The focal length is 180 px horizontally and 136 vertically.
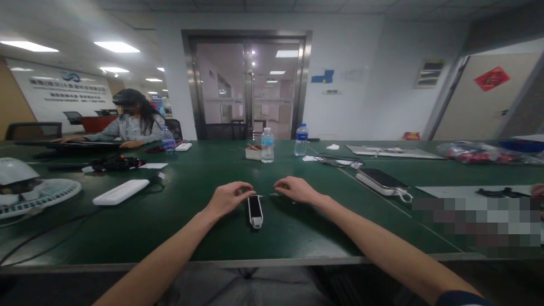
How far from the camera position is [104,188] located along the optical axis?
0.578 m

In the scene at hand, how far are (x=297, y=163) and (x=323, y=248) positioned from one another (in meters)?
0.646

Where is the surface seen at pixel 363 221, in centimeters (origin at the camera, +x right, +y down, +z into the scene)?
(16.5, 16.6, 33.5)

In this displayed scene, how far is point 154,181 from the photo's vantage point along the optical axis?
0.593m

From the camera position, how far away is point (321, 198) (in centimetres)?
41.3

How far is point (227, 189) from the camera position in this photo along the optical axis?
390mm

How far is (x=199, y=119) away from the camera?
3.071 m

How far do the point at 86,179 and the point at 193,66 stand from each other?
299.4cm

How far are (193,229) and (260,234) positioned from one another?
5.46 inches

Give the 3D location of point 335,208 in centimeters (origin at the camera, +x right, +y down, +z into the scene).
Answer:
(12.8, 15.2, 37.3)

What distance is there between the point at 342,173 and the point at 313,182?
0.135 metres

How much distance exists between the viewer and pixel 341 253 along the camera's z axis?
0.337 m

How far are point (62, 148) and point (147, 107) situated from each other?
2.359 feet

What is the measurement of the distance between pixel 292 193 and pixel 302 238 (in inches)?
5.07

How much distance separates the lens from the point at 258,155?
0.869 meters

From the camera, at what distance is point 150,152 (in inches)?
43.44

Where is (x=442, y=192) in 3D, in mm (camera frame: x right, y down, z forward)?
(532, 163, 604)

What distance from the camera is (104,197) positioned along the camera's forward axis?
1.441 feet
